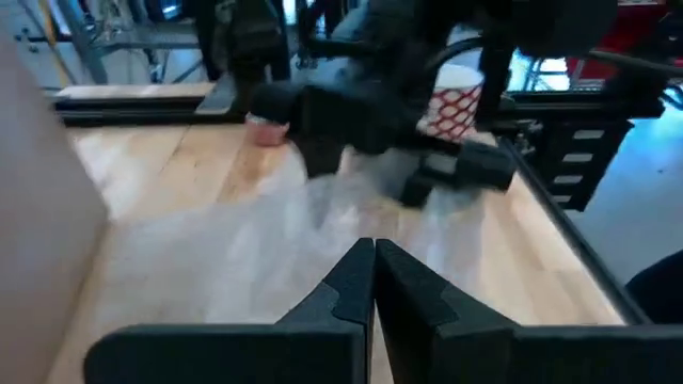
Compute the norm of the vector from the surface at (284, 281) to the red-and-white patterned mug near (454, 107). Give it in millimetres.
264
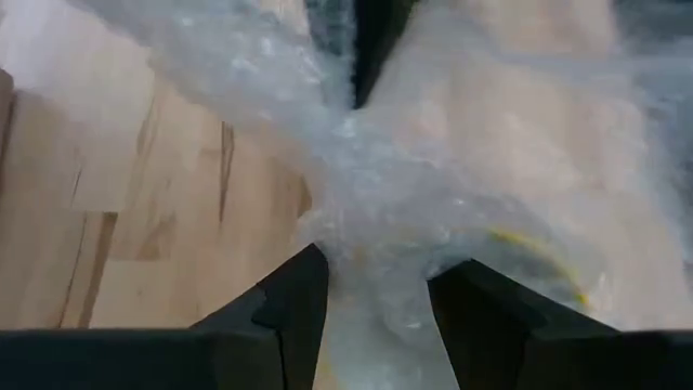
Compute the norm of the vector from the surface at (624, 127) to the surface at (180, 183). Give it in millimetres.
314
